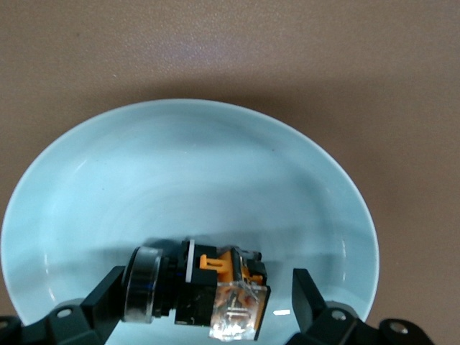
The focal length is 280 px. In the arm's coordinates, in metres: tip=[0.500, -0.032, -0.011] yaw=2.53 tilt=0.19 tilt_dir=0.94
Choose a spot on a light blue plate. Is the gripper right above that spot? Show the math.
Light blue plate: at (195, 180)
Going straight down, the gripper lands at: (213, 275)
Offset right in the image ≈ -0.006 m
Offset up in the image ≈ 0.061 m
Image right, in the arm's axes = (cos(yaw), sin(yaw)) = (cos(2.53), sin(2.53)) = (-0.819, 0.574)
Image up, in the arm's axes = (-sin(yaw), cos(yaw)) = (-0.574, -0.819)
Move = offset right × image right + offset up × image up = -0.006 × (-0.819, 0.574) + 0.061 × (-0.574, -0.819) = (-0.030, -0.053) m
New position = tip + move = (0.500, -0.032) + (-0.030, -0.053) = (0.470, -0.085) m
Length of the move = √((-0.030)² + (-0.053)²) = 0.061 m
Lined up (within 0.02 m)? 0.061 ≥ 0.02, so no
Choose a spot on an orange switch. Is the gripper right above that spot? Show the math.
Orange switch: at (215, 279)
Going straight down, the gripper lands at: (213, 275)
Offset right in the image ≈ 0.004 m
Offset up in the image ≈ 0.021 m
Image right, in the arm's axes = (cos(yaw), sin(yaw)) = (cos(2.53), sin(2.53)) = (-0.819, 0.574)
Image up, in the arm's axes = (-sin(yaw), cos(yaw)) = (-0.574, -0.819)
Move = offset right × image right + offset up × image up = 0.004 × (-0.819, 0.574) + 0.021 × (-0.574, -0.819) = (-0.015, -0.015) m
New position = tip + move = (0.500, -0.032) + (-0.015, -0.015) = (0.485, -0.047) m
Length of the move = √((-0.015)² + (-0.015)²) = 0.021 m
Lined up (within 0.02 m)? 0.021 ≥ 0.02, so no
